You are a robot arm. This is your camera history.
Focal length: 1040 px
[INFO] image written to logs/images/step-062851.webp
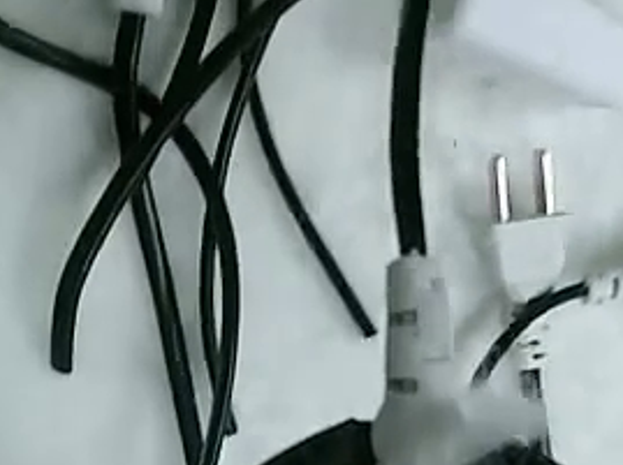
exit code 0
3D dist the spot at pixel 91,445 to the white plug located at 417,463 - 130 millimeters
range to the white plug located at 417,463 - 129 millimeters
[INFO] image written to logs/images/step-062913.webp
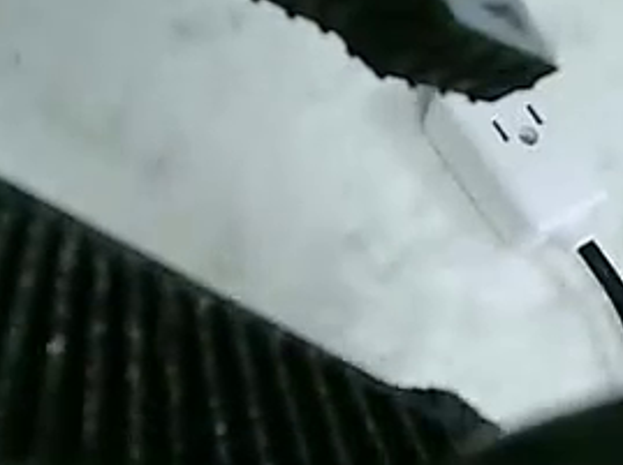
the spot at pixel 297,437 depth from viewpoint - 85 millimeters
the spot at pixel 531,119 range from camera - 277 millimeters
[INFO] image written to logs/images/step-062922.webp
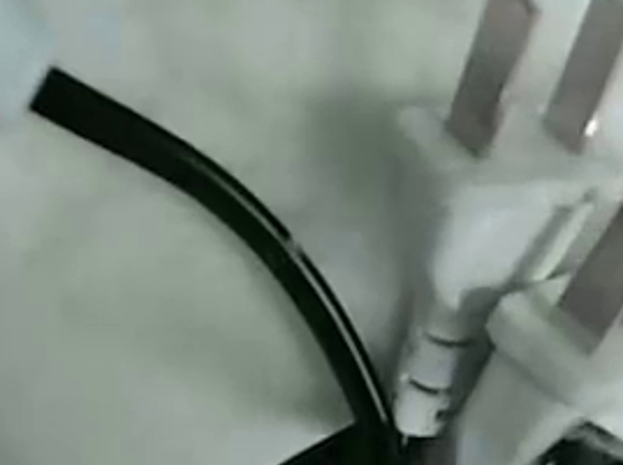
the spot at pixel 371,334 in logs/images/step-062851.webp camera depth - 249 millimeters
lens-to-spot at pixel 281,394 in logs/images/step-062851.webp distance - 249 millimeters
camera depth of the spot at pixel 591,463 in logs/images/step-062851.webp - 258 millimeters
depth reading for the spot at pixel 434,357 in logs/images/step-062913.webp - 262 millimeters
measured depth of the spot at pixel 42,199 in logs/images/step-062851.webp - 245 millimeters
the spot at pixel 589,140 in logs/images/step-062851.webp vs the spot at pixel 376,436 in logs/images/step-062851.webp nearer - the spot at pixel 376,436 in logs/images/step-062851.webp
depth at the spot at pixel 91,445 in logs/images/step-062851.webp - 242 millimeters
